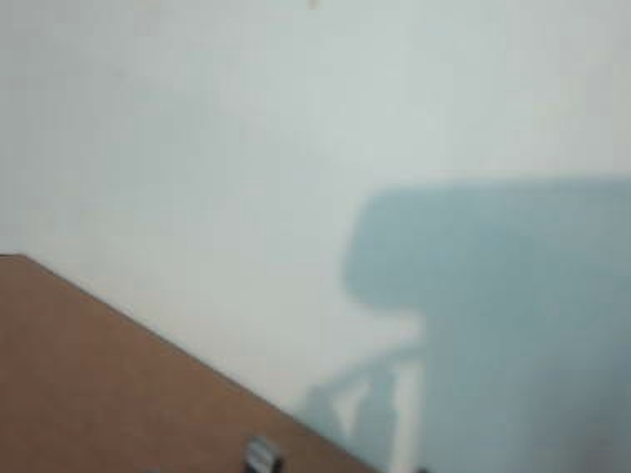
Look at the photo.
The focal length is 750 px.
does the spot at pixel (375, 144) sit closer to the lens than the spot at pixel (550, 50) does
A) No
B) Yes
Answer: A
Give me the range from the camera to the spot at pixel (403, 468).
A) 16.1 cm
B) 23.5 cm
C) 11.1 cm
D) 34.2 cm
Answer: A
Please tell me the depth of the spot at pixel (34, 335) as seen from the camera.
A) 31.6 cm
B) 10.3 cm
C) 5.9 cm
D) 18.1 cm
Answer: D
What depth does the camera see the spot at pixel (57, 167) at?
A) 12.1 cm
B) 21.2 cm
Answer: B
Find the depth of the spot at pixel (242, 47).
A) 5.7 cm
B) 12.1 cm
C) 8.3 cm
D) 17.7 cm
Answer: D
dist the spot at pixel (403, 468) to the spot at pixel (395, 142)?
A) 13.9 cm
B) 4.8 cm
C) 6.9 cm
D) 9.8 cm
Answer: C
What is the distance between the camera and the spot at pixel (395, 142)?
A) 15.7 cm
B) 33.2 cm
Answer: A
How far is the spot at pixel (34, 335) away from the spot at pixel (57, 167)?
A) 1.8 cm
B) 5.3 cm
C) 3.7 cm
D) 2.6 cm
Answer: B
